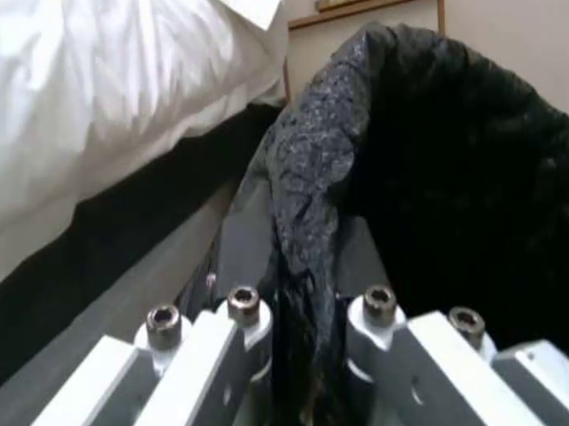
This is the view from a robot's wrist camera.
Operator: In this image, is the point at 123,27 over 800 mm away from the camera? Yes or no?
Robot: no
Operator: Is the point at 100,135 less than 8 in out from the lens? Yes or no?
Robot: no
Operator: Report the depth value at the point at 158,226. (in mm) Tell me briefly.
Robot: Seen from the camera, the point at 158,226 lies at a depth of 668 mm.
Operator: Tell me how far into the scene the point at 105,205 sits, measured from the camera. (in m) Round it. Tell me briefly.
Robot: Looking through the camera, the point at 105,205 is about 0.54 m away.
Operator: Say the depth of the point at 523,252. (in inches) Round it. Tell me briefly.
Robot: The depth of the point at 523,252 is 9 in.
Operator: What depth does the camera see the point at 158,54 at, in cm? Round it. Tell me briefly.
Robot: In camera coordinates, the point at 158,54 has a depth of 59 cm.
